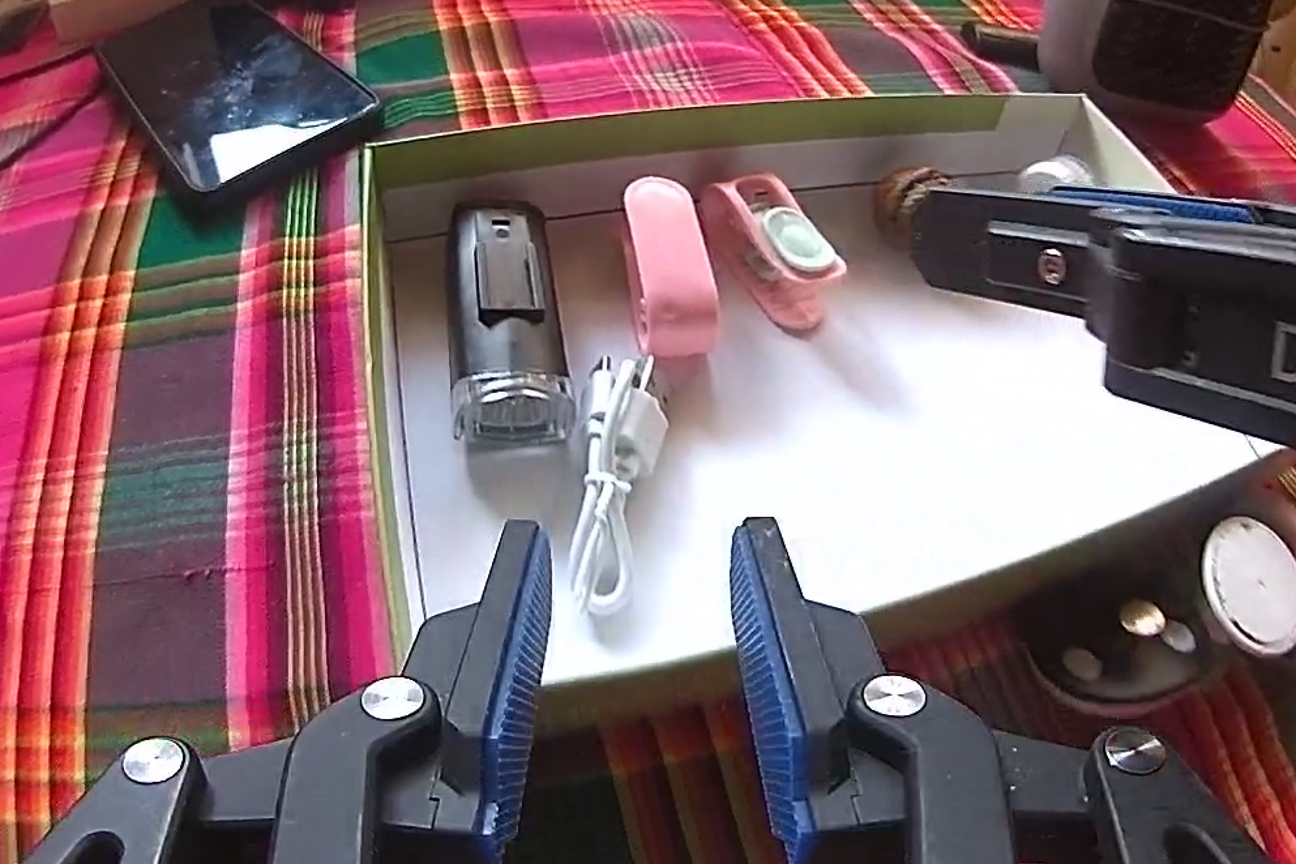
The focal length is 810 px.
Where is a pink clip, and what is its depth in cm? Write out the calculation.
Pixel: (757, 232)
Edges: (720, 184), (822, 313)
Span in the image = √((822 − 720)² + (313 − 184)²) = 164 px
True span ≈ 4.5 cm
Distance from the camera = focal length × true span / span in the image = 810 × 4.5 / 164 = 22.2 cm
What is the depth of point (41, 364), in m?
0.19
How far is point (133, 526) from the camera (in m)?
0.16
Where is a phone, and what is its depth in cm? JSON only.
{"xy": [235, 108], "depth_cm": 25.5}
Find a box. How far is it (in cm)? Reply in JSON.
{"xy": [939, 456], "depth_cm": 18.7}
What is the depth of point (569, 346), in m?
0.20
